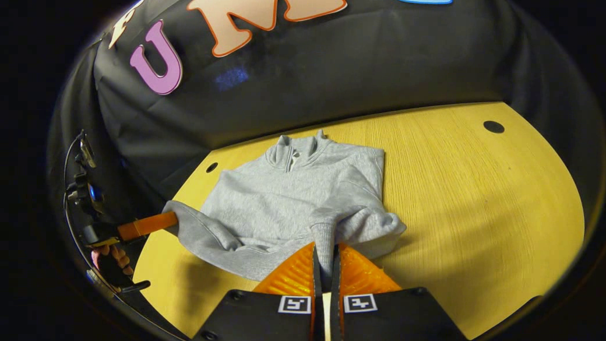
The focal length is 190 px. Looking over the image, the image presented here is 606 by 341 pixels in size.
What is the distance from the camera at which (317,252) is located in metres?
0.119

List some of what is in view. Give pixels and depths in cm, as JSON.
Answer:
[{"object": "table", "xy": [477, 196], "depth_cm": 18.4}, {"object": "sweatshirt", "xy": [296, 196], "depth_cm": 32.5}]

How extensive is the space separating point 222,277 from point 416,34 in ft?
2.318

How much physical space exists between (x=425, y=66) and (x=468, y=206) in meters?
0.394

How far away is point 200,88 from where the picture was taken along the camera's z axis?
18.91 inches

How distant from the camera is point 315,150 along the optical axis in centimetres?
41.1

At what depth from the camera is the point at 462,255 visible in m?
0.142

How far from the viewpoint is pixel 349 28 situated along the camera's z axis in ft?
1.030

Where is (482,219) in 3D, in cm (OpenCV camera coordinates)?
(23.7, 7.9, 15.7)

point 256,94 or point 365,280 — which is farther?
point 256,94

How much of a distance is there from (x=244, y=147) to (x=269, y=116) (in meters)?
0.154

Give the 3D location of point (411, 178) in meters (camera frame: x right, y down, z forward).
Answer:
(0.176, 0.015, 0.268)

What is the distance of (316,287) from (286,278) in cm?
1.8

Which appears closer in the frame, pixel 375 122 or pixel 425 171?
pixel 425 171

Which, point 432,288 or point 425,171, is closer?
point 432,288

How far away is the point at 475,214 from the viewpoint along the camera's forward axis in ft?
0.552

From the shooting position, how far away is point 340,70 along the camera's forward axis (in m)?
0.402

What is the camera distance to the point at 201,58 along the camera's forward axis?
40.1 cm
